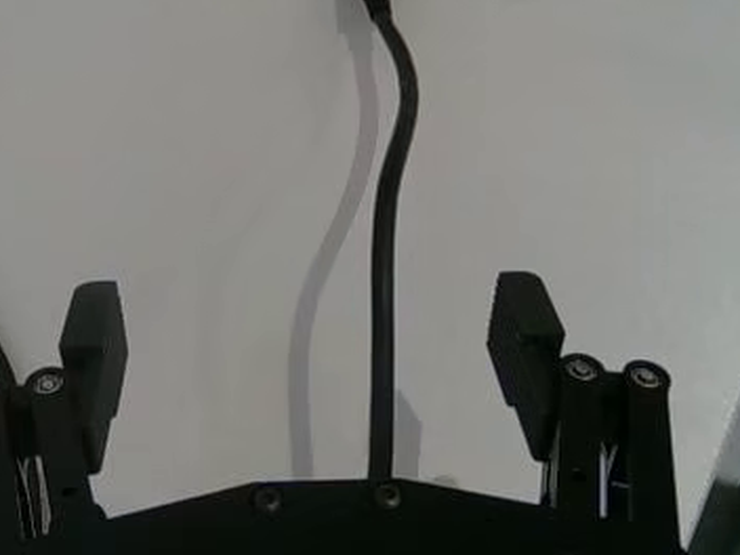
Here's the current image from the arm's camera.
Operator: What's the length of the vector from the surface at (547, 78) to the surface at (177, 535)?
Options: 11 cm | 6 cm | 21 cm
Robot: 21 cm
Operator: What's the length of the vector from the surface at (78, 93) to the surface at (648, 204)?
Options: 41 cm | 19 cm | 9 cm | 89 cm
Robot: 19 cm
Operator: What's the length of the vector from the surface at (562, 198) to the surface at (72, 68)?
Options: 8 cm | 17 cm
Robot: 17 cm
